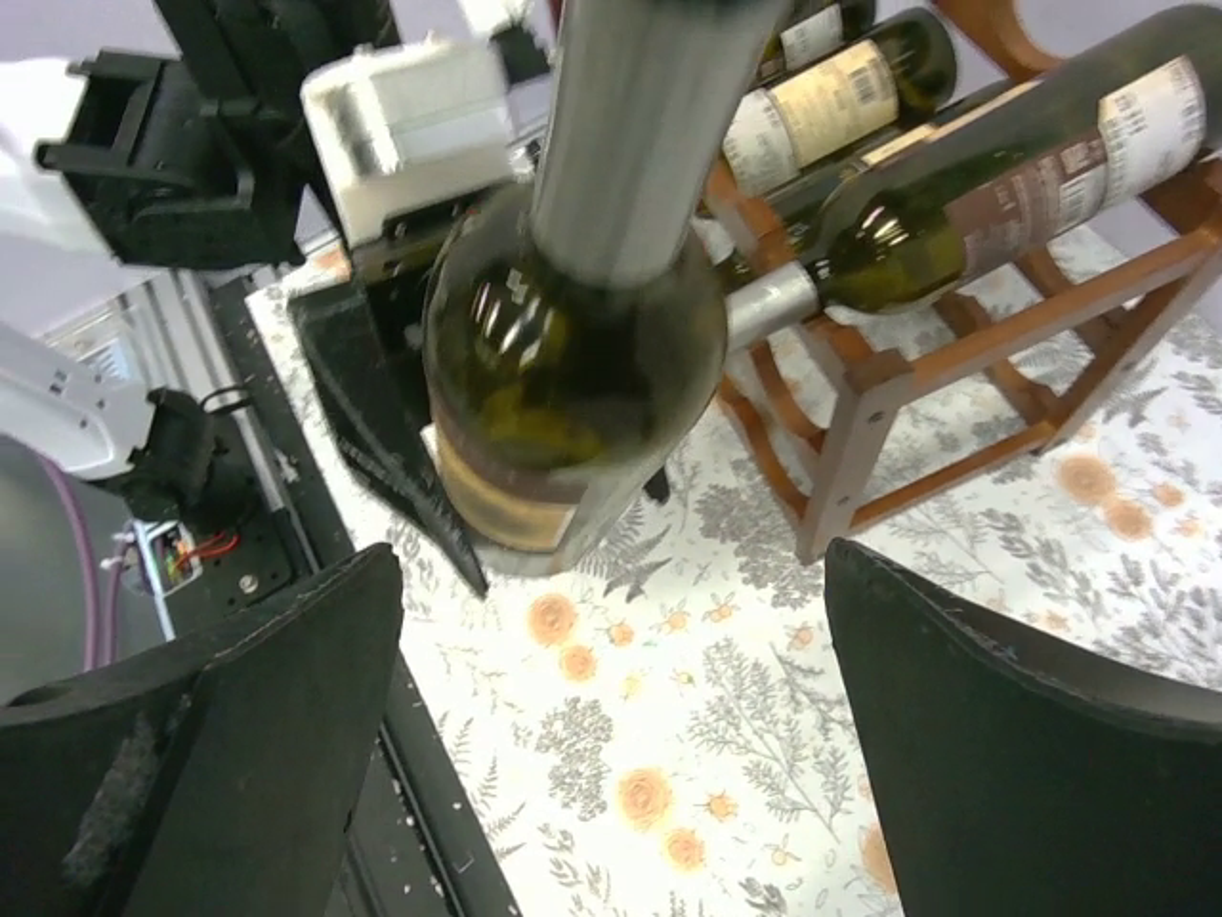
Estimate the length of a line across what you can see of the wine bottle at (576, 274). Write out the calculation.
True span ~ 6.4 cm
Edge pixels: (444, 251), (722, 300)
Span in the image = sqrt((722 - 444)**2 + (300 - 251)**2) = 282 px
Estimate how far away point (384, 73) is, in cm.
18.3
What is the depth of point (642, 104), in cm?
10.0
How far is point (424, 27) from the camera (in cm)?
73.5
